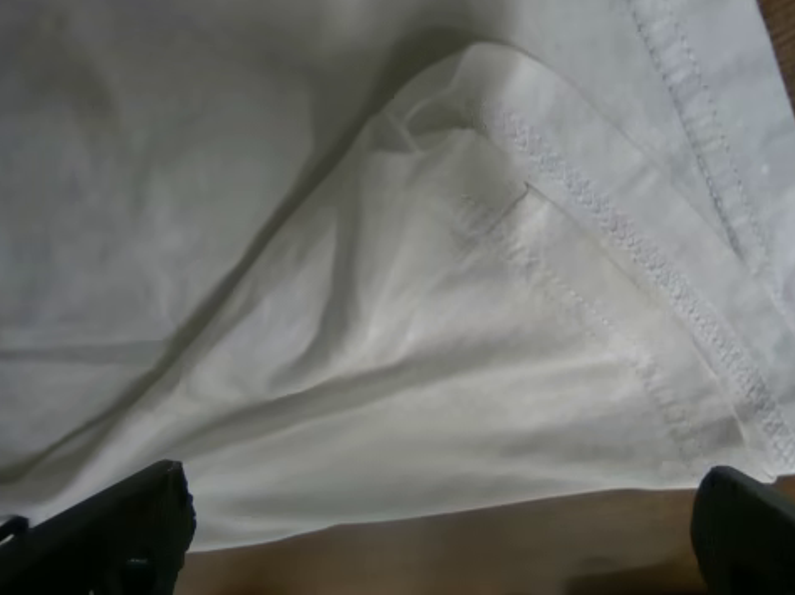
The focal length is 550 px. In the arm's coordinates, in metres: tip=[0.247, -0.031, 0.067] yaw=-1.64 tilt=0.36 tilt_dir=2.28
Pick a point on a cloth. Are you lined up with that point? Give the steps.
Cloth: pixel (509, 319)
Going straight down, the gripper lands at: (515, 249)
Offset right in the picture ≈ 0.000 m
Offset up in the picture ≈ -0.027 m
Picture right, in the arm's axes = (cos(yaw), sin(yaw)) = (cos(-1.64), sin(-1.64)) = (-0.069, -0.998)
Picture up, in the arm's axes = (-sin(yaw), cos(yaw)) = (0.998, -0.069)
Move = offset right × picture right + offset up × picture up = 0.000 × (-0.069, -0.998) + (-0.027) × (0.998, -0.069) = (-0.027, 0.002) m
Goal = tip + move = (0.247, -0.031) + (-0.027, 0.002) = (0.220, -0.029) m
Length of the move = √((-0.027)² + 0.002²) = 0.027 m
Lined up (within 0.02 m)? 0.027 ≥ 0.02, so no
